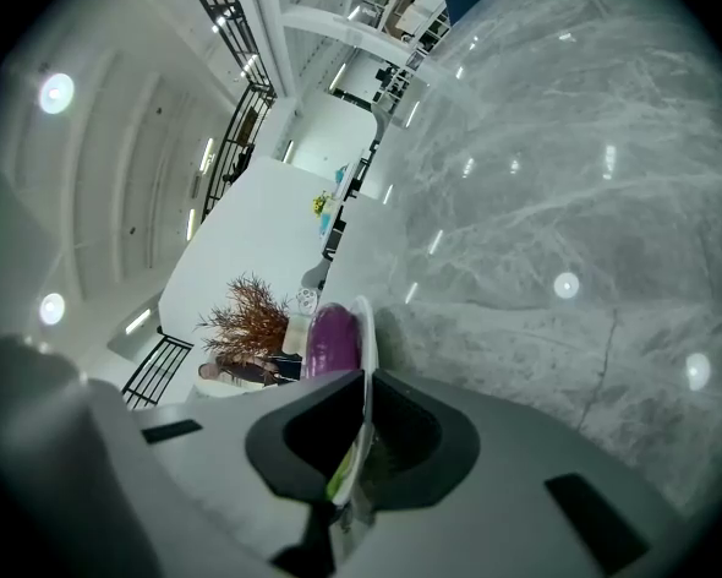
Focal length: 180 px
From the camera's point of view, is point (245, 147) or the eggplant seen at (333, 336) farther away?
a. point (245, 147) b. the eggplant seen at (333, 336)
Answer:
a
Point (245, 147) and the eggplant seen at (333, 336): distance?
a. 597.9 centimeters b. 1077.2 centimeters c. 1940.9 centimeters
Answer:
a
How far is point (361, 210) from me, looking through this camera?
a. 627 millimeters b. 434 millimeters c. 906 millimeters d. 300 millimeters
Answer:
b
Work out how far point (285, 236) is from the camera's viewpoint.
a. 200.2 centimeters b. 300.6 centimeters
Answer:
b
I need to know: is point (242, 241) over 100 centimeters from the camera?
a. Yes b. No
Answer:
a
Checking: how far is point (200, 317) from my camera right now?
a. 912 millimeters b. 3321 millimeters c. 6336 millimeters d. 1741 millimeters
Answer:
b
